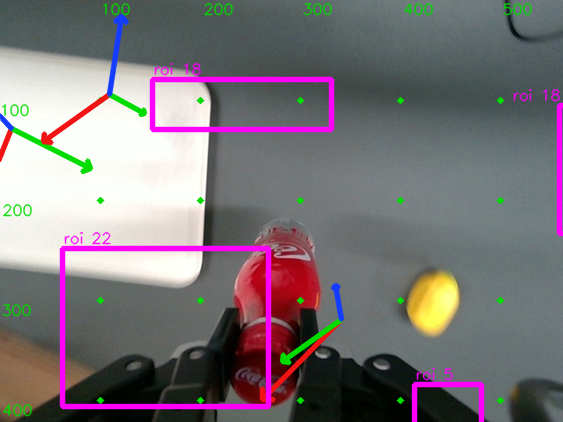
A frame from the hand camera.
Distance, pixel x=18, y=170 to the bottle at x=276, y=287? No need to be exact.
43 cm.
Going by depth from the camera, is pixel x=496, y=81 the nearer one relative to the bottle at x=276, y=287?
No.
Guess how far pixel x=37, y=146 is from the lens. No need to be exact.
41 cm.
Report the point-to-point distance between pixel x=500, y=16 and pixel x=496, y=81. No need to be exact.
7 cm.
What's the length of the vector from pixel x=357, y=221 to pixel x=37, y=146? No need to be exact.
41 cm.
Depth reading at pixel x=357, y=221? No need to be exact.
44 cm.
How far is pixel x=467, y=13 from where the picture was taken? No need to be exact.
38 cm.
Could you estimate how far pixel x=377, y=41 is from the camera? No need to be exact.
38 cm.
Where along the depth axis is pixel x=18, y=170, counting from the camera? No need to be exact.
42 cm.
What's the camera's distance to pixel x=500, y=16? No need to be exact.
38 cm.
